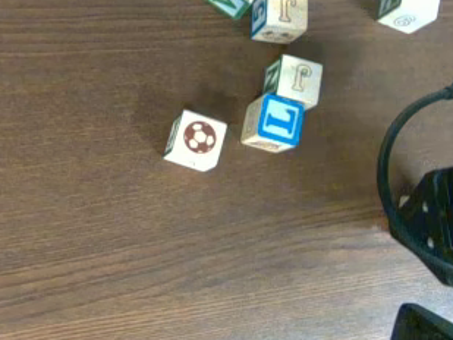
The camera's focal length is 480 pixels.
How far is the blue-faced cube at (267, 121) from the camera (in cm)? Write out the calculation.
Physical span ≈ 3.9 cm
Opposite edges: (245, 116), (300, 130)
Span in the image = √((300 − 245)² + (130 − 116)²) = 57 px
Depth = focal length × physical span / span in the image = 480 × 3.9 / 57 = 32.8 cm
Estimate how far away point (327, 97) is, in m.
0.362
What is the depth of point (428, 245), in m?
0.286
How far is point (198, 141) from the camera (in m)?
0.305
